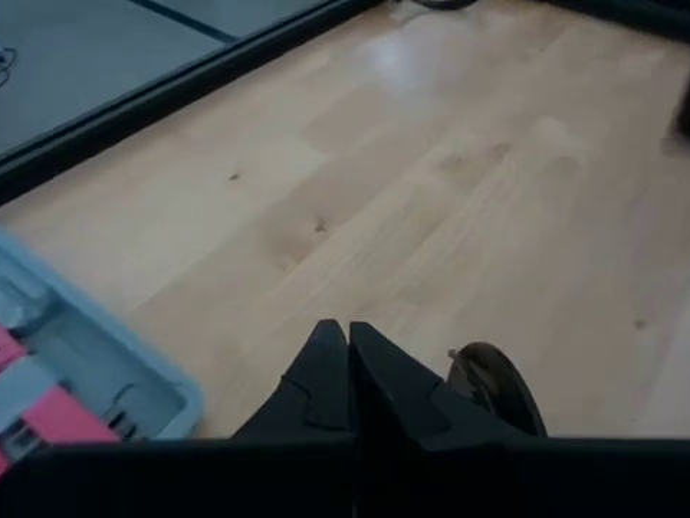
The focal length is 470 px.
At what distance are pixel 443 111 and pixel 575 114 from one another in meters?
0.10

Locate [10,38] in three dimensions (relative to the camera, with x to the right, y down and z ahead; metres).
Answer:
(-1.555, -1.028, 2.037)

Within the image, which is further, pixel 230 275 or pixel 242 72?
pixel 242 72

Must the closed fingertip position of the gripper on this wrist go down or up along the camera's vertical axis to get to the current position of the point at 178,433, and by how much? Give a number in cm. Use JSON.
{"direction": "down", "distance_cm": 4.6}

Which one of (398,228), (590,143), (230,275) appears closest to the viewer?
(230,275)

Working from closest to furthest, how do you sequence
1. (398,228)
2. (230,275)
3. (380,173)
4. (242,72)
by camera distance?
(230,275)
(398,228)
(380,173)
(242,72)

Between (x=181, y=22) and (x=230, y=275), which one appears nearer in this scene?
(x=230, y=275)

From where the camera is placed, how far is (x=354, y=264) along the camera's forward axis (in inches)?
10.32

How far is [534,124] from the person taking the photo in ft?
1.19

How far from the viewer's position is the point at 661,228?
0.980ft

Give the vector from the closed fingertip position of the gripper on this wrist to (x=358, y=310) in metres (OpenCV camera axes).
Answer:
(0.005, 0.006, 0.132)

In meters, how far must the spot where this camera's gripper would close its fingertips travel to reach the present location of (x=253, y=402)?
0.11

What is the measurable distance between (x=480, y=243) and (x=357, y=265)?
0.248ft

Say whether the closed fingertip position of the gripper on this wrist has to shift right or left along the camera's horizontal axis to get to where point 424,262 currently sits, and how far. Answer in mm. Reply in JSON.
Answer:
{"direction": "right", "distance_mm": 43}

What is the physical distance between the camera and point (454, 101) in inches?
14.81

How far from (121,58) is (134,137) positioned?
79.09 inches

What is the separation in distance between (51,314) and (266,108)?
21.8cm

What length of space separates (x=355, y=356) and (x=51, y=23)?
109.13 inches

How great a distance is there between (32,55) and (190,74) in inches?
85.70

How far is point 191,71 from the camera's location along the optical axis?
355 millimetres

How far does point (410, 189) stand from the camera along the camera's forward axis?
1.005 ft

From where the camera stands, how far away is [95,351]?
0.21 m

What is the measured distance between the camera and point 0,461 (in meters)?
0.16

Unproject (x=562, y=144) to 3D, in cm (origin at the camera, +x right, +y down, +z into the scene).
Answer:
(15.7, -8.3, 34.8)

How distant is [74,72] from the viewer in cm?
187.2

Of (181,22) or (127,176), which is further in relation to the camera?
(181,22)

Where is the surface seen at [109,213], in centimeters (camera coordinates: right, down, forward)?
(-14.4, -2.8, 27.4)
